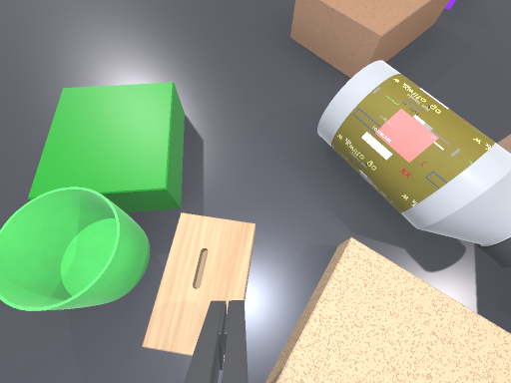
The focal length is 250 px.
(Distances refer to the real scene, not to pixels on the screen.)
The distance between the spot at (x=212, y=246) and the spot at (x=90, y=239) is 8.9 cm.
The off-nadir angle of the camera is 24 deg.
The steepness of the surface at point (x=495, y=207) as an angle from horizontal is 45 deg.
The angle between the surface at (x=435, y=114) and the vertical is 88 deg.
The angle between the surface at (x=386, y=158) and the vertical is 26 deg.
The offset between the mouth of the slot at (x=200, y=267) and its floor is 0.7 cm.
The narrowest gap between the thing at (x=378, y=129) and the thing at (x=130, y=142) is 10.2 cm.
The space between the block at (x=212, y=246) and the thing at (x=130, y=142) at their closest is 1.5 cm.
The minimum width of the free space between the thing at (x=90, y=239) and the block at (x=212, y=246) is 1.9 cm.
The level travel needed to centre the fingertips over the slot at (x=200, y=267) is 2.9 cm.
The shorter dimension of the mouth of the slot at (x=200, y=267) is 0.4 cm.
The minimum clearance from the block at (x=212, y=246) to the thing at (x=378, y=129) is 7.9 cm.
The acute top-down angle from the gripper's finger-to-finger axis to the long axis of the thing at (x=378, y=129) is 54 deg.
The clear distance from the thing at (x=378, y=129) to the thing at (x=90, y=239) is 13.7 cm.
